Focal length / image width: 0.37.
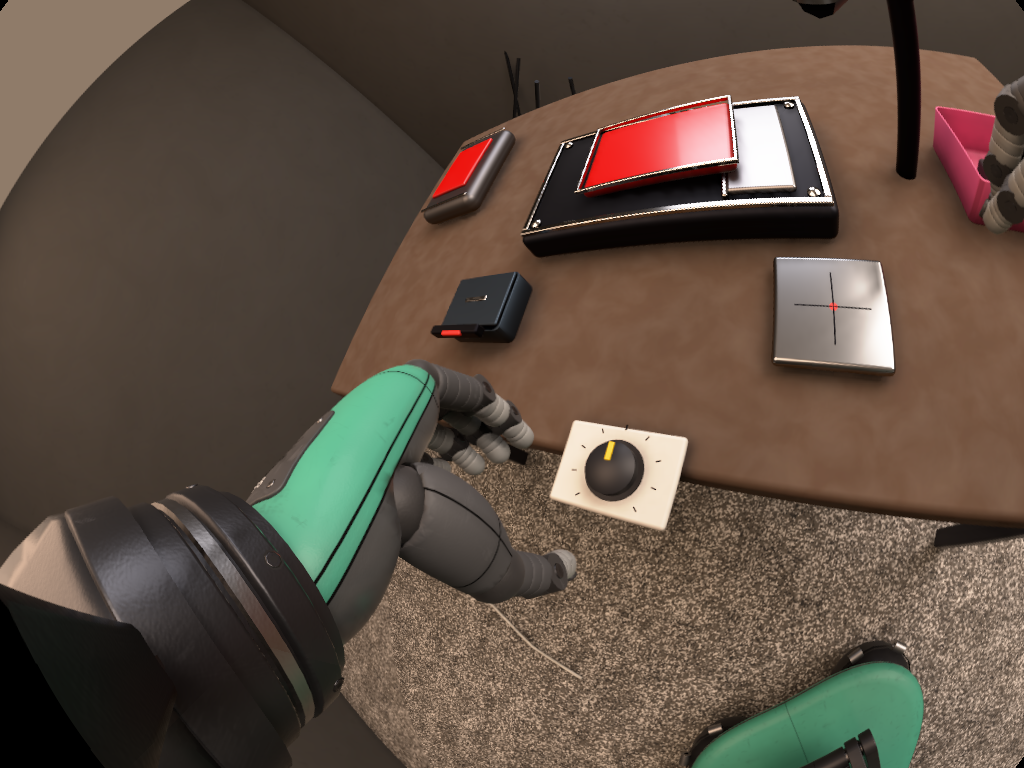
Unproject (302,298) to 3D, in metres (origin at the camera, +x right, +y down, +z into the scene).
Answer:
(-1.280, -0.522, 2.053)

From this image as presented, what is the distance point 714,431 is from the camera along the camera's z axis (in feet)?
1.066

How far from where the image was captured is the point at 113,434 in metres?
1.213

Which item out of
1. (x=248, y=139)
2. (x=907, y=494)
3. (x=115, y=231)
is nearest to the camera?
(x=907, y=494)

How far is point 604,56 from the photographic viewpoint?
1.443 metres

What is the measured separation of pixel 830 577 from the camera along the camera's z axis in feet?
2.083

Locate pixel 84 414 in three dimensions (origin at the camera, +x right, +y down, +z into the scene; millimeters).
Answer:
(-2221, 158, 1071)

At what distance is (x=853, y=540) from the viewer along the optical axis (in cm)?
63.4

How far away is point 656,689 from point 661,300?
1.030m

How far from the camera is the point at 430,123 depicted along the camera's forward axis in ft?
7.423

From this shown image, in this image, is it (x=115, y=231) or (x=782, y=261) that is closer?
(x=782, y=261)

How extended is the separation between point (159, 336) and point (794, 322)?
2428 millimetres

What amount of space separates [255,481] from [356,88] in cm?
275.4

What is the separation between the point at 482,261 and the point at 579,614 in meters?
1.016

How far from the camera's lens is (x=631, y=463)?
33.4 centimetres

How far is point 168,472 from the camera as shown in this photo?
147.2 centimetres

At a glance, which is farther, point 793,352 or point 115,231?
point 115,231

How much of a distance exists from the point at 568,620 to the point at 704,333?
1.014 meters

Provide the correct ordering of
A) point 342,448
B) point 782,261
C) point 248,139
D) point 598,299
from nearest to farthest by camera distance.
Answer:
point 342,448
point 782,261
point 598,299
point 248,139

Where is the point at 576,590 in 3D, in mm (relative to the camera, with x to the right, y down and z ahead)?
(198, 635, 1045)

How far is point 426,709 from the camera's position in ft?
3.653

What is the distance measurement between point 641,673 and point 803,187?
1.152 meters

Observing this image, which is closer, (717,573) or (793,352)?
(793,352)
